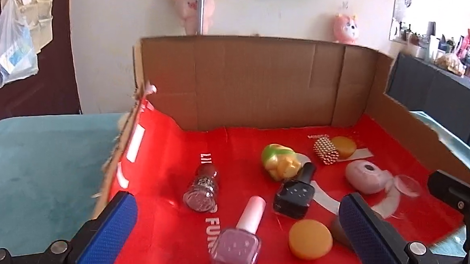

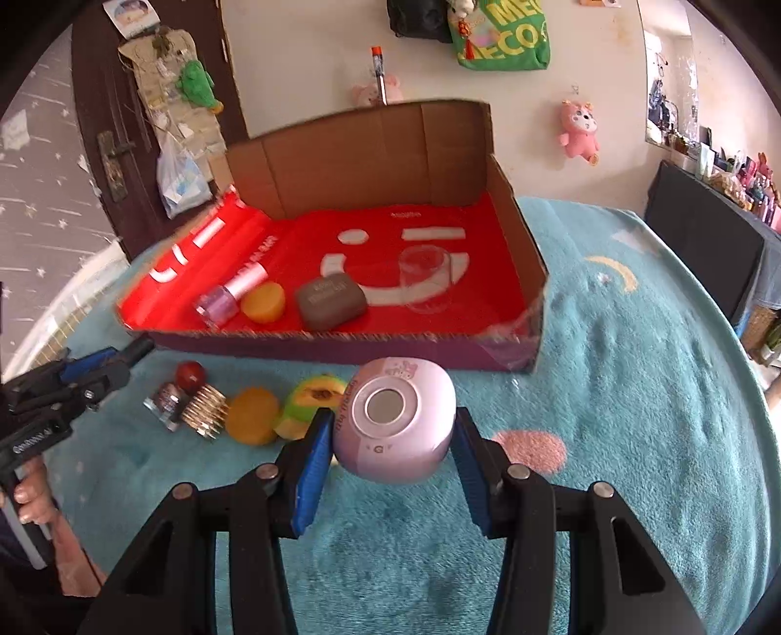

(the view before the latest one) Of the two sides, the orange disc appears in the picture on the right.
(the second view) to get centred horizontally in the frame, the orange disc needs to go right.
